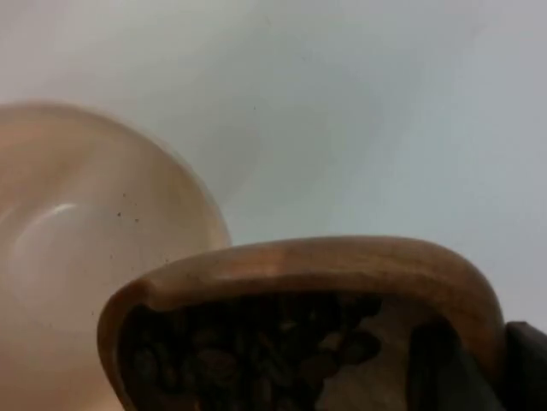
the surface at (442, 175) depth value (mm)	410
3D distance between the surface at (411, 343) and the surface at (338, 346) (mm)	16
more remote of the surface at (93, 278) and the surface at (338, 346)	surface at (93, 278)
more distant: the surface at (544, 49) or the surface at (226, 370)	surface at (544, 49)
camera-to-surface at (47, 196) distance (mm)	335
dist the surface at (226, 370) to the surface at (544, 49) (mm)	434
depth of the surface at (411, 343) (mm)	116
